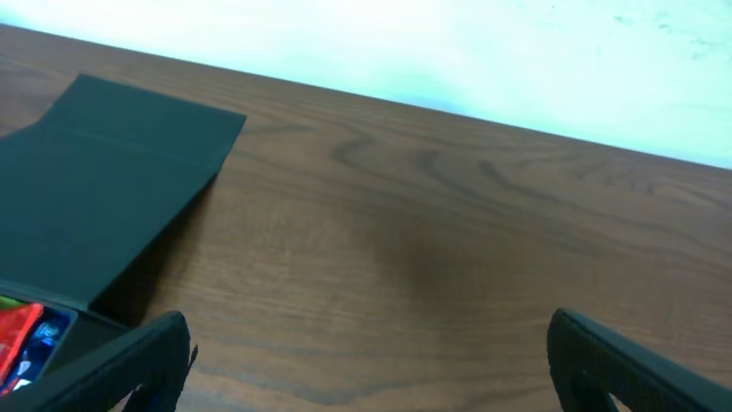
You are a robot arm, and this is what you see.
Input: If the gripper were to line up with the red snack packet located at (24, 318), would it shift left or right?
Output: Easy: left.
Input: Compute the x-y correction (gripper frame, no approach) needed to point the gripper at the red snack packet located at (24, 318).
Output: Go 24.2cm to the left and 11.2cm down.
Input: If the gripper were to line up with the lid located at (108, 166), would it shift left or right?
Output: Easy: left.
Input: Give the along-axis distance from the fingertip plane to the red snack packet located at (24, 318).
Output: Approx. 13.1cm.
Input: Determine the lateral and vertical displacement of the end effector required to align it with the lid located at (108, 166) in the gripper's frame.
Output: Go 25.4cm to the left and 4.6cm down.
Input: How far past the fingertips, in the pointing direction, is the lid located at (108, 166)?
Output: Still 27.3cm.
